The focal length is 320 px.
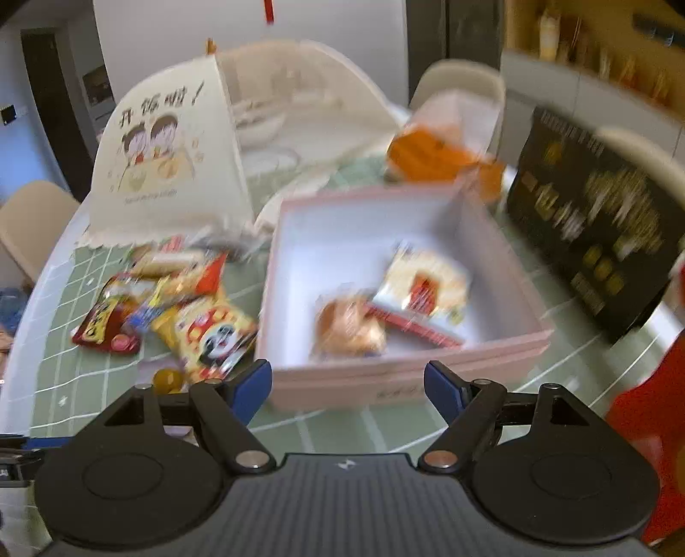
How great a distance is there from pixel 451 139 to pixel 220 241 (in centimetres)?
31.8

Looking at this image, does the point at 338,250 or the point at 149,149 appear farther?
the point at 149,149

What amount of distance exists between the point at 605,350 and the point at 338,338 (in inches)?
9.92

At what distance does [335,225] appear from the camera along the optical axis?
1.107 feet

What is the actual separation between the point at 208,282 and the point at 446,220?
0.854ft

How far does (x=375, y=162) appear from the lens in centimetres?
49.9

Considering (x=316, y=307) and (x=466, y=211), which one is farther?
(x=466, y=211)

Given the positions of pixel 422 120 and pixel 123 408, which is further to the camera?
pixel 422 120

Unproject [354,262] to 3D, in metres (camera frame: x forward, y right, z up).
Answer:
(0.331, 0.008, 0.027)

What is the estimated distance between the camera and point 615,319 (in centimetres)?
21.8

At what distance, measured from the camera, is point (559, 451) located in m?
0.051

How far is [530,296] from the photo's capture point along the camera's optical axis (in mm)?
202

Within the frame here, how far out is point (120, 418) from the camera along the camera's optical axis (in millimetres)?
61

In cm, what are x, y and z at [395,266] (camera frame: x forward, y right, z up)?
(28.2, 4.3, 1.9)

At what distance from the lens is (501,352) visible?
18.0 centimetres

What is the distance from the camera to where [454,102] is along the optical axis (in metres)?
0.319

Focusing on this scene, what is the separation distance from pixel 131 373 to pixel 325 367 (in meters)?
0.218

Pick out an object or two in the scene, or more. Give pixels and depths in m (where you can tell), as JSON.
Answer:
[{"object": "round rice-cracker packet", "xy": [423, 285], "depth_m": 0.267}, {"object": "cream mesh food cover", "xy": [171, 146]}, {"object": "smaller orange-brown packet", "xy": [348, 326], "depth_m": 0.234}]
